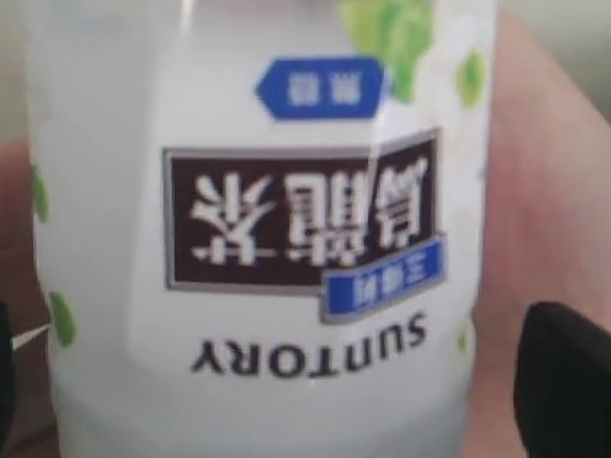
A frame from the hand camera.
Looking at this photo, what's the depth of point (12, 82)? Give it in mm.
Approx. 210 millimetres.
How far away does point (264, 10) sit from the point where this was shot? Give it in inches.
Approx. 3.0 inches.
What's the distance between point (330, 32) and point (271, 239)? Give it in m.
Approx. 0.024 metres.
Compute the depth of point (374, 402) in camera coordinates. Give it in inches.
Approx. 3.6 inches.
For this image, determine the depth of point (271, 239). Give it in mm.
Approx. 80 millimetres.
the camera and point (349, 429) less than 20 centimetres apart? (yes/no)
Yes.
